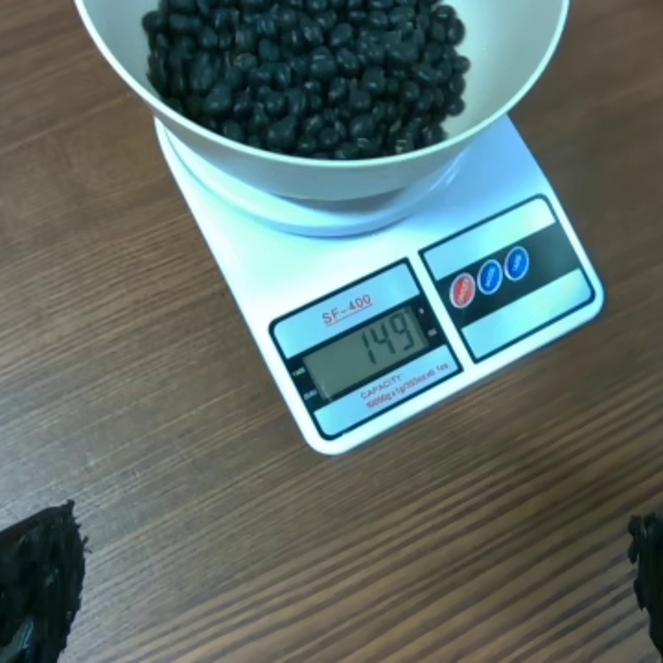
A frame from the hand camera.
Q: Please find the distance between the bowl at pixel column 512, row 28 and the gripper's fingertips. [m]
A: Something like 0.21 m.
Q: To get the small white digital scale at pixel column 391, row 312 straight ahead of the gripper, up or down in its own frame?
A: Move down.
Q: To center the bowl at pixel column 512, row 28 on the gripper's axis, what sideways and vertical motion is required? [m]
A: Go 0.05 m right and 0.08 m up.
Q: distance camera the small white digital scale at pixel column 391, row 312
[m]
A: That's 0.26 m.
